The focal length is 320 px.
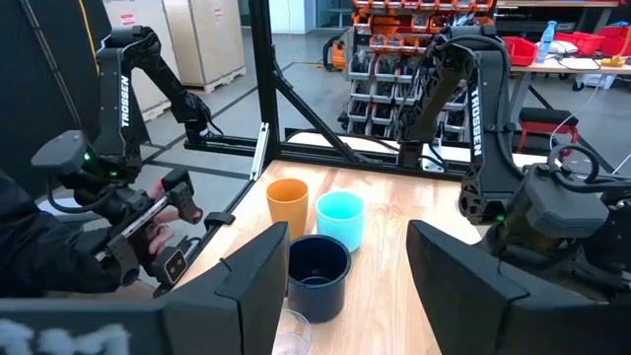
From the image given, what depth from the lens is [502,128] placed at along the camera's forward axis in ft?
1.311

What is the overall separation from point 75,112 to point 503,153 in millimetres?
2594

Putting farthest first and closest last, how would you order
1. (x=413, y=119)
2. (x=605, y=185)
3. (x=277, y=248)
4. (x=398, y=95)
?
(x=398, y=95) → (x=413, y=119) → (x=605, y=185) → (x=277, y=248)

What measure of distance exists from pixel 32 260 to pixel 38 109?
207.7cm

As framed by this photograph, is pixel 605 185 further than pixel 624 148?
No

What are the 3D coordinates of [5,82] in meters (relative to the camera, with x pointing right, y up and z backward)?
(-1.740, 0.540, -1.764)

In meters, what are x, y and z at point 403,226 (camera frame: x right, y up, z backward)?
(0.174, -0.095, -0.637)

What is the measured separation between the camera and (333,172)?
818 millimetres

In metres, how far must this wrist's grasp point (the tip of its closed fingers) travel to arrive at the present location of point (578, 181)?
0.312

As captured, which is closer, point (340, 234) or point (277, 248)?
point (277, 248)

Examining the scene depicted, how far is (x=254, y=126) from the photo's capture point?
10.385ft

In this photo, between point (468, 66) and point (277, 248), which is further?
point (468, 66)

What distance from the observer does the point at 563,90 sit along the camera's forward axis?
3711 mm

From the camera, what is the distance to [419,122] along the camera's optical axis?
67.0 centimetres

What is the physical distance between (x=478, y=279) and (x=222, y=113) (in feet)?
11.924

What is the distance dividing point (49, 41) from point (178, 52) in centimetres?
187.3

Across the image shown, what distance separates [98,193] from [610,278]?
2.037ft

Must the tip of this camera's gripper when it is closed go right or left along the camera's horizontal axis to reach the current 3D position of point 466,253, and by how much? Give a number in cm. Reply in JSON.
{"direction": "right", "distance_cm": 2.6}

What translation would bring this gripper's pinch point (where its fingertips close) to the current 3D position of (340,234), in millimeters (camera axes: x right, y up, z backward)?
(30, -74, -423)

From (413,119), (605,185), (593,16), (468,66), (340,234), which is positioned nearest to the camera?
(605,185)

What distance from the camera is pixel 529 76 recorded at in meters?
2.099

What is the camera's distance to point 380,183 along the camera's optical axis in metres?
0.765

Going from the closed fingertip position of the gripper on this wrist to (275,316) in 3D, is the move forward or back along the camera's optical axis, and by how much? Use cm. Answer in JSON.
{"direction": "back", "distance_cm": 2.4}

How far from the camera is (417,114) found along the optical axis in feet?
2.151

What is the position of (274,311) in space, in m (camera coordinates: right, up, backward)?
(-0.011, -0.035, -0.084)

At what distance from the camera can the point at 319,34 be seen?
6.110 metres

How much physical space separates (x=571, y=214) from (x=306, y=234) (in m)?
0.424
